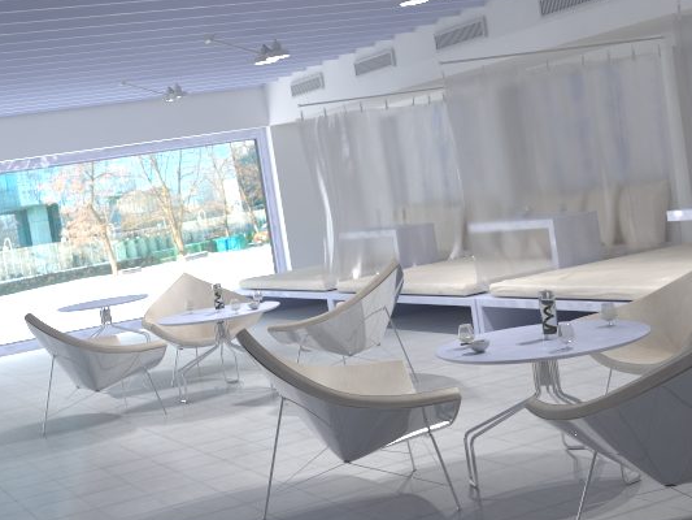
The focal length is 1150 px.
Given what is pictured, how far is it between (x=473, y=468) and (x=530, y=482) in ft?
0.74

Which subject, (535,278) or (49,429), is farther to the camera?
(535,278)

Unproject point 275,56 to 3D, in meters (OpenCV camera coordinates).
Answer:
(-0.52, -1.50, 8.50)

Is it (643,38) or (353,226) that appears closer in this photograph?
(643,38)

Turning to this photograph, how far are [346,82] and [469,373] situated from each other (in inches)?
198

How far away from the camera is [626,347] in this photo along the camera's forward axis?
212 inches

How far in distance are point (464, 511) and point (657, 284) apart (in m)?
3.00

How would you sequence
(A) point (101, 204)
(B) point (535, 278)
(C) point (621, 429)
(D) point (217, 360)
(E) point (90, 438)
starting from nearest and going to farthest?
(C) point (621, 429) → (E) point (90, 438) → (B) point (535, 278) → (D) point (217, 360) → (A) point (101, 204)

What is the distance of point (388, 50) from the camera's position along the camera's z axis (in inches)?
417

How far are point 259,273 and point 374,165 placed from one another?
4.78 m

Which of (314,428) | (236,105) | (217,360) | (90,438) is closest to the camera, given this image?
(314,428)

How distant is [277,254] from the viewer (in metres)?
13.2

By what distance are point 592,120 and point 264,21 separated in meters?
2.56

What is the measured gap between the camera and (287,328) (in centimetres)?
692

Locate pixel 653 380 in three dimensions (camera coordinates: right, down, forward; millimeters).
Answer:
(866, 341, 3376)

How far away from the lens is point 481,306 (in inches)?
325

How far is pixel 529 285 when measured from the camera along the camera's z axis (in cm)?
779

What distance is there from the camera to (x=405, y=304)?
10.5 metres

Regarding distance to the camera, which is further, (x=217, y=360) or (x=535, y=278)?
(x=217, y=360)

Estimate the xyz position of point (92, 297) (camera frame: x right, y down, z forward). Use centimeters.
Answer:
(-309, 45, 1384)

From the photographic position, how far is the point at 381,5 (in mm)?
8445

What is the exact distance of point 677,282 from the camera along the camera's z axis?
5.55 metres

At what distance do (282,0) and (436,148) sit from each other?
3.41 m
